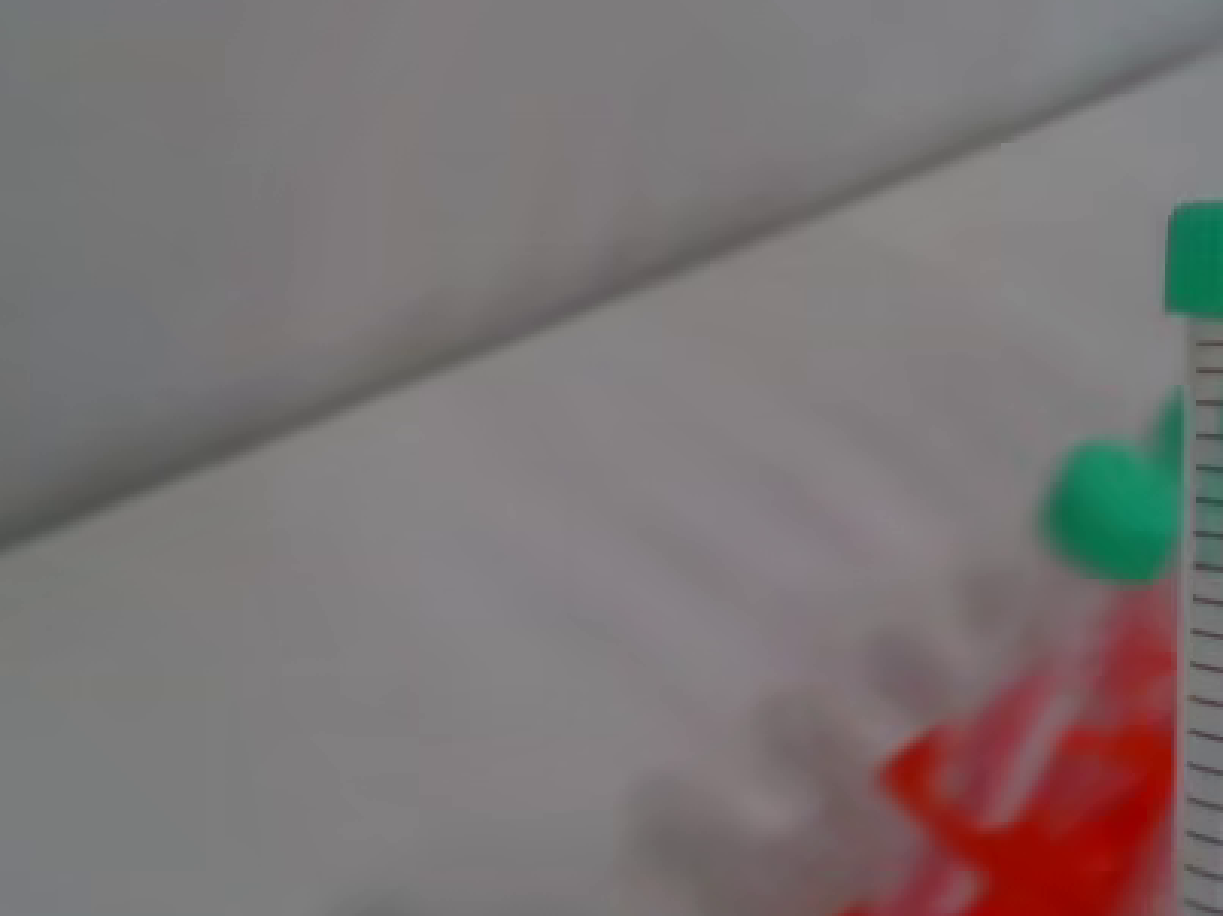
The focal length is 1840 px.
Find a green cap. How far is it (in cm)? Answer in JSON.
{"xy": [1106, 520], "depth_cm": 26.7}
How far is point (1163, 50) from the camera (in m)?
0.735
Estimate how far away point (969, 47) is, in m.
0.603
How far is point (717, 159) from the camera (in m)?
0.519
